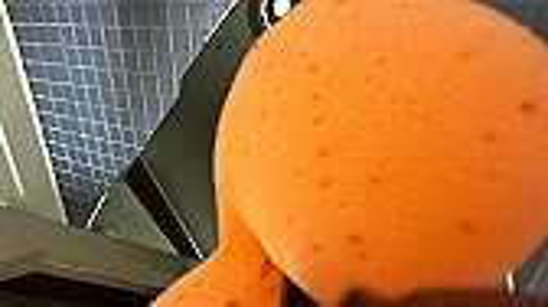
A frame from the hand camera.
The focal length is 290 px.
depth from camera for the spot at pixel x=158, y=256
286 mm
The spot at pixel x=47, y=168: less than 2000 mm from camera? Reply YES or NO.
YES
Give me the range from the camera to the spot at pixel x=148, y=161.
480 mm
What is the depth separation between the spot at pixel x=109, y=31 and the spot at pixel x=63, y=181, the farther of the two?
321 mm
Give the depth of the spot at pixel x=30, y=34 relative to the camera.
813 mm
What's the 3D distance the spot at pixel x=63, y=181 to the spot at pixel x=47, y=168?
75 mm
